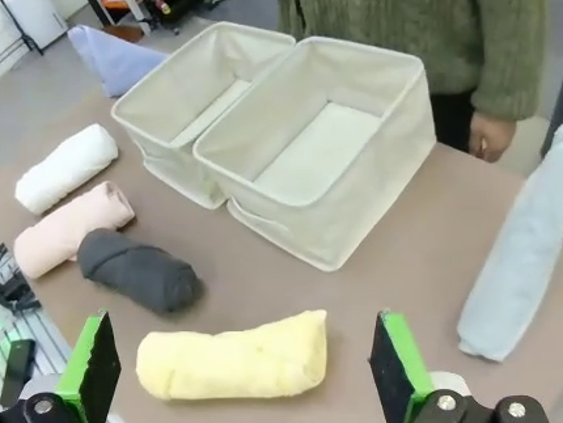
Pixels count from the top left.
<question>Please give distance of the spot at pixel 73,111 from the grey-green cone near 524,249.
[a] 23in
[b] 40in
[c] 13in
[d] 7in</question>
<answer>b</answer>
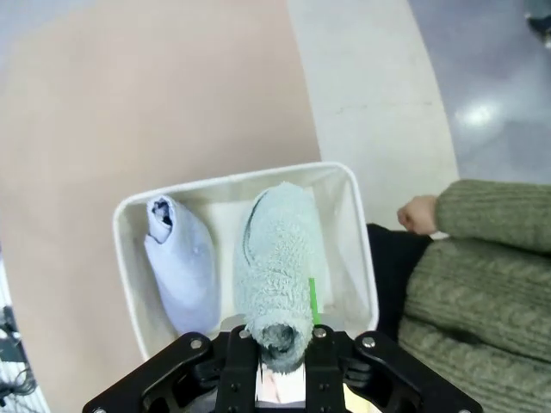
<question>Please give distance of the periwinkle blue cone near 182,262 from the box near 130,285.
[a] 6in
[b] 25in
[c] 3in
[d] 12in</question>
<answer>c</answer>
